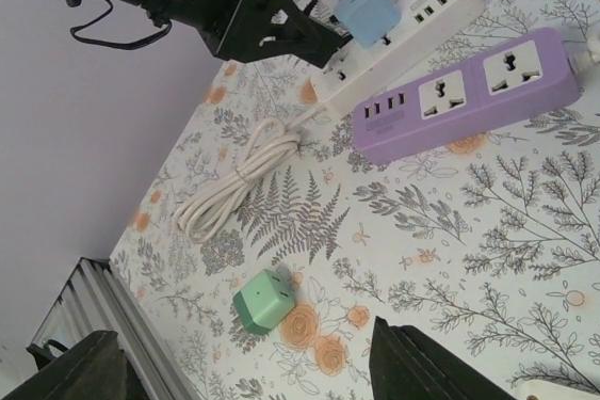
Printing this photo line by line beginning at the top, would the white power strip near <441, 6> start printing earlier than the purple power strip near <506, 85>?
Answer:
Yes.
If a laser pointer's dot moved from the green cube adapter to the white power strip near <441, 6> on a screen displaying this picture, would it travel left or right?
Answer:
Right.
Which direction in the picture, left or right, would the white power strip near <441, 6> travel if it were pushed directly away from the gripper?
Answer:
Right.
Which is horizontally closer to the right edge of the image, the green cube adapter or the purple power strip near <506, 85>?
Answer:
The purple power strip.
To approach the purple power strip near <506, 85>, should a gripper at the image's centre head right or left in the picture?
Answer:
Right.
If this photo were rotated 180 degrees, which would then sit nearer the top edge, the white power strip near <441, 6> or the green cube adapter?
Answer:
The green cube adapter.
